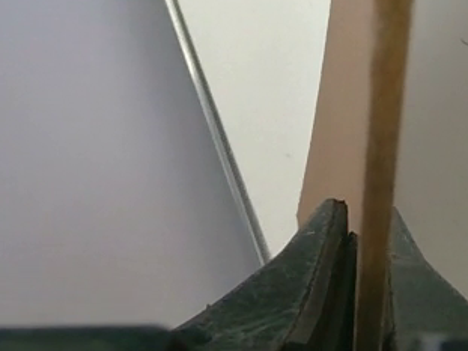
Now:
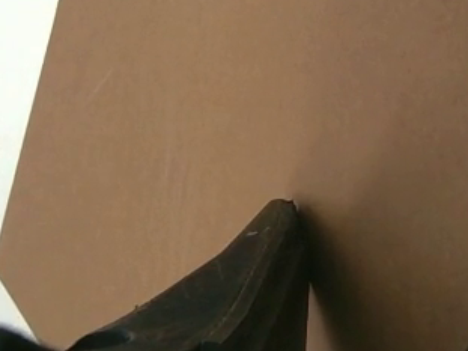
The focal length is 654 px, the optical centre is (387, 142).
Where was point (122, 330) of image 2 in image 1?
on the gripper
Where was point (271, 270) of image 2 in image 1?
on the gripper
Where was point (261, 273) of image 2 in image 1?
on the gripper
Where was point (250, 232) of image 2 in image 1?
on the gripper
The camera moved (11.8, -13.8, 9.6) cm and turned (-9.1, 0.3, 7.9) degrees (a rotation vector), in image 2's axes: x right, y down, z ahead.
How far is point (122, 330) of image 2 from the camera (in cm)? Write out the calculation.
Match in image 1: it moves with the camera, so can't triangulate
Depth ≈ 7.6 cm
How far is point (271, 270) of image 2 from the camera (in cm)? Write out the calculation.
Match in image 1: it moves with the camera, so can't triangulate
Depth ≈ 10.2 cm
